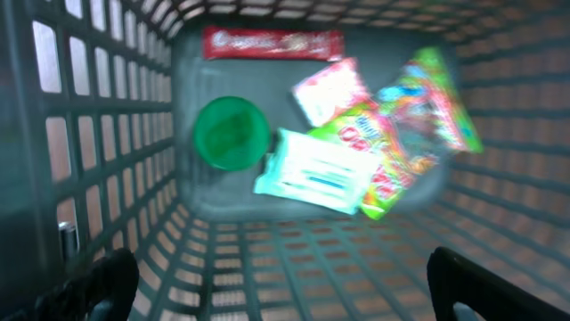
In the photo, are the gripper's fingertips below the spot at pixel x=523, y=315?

No.

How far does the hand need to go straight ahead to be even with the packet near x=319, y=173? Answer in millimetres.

226 mm.

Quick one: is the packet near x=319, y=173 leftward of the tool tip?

No.

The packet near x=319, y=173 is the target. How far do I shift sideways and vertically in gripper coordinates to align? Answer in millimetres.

39 mm right, 89 mm down.

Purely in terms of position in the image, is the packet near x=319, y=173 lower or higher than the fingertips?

Higher.

